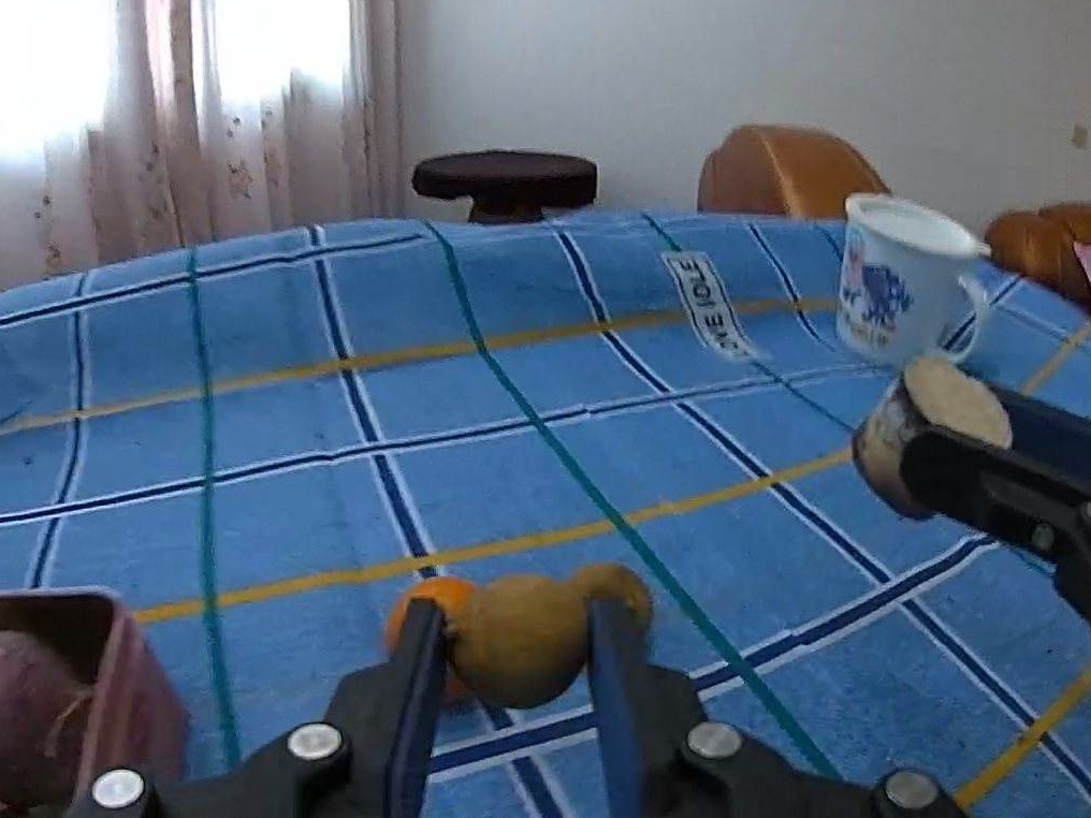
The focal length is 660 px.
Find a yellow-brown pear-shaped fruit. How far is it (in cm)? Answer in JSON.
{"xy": [520, 640], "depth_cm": 10.7}
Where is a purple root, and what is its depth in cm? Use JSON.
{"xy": [2, 716], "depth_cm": 11.4}
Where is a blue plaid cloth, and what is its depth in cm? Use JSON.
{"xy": [343, 469], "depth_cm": 27.6}
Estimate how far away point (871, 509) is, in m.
0.254
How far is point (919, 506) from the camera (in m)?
0.137
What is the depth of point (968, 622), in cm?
19.7
